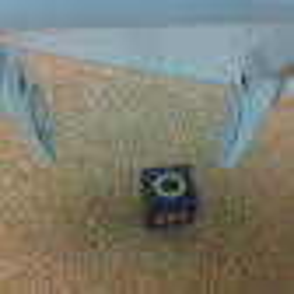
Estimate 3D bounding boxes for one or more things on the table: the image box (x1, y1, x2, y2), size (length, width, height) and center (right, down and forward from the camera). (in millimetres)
- dark purple letter cube: [144, 164, 200, 228]; [37, 36, 35]; [15, 38, 272] mm

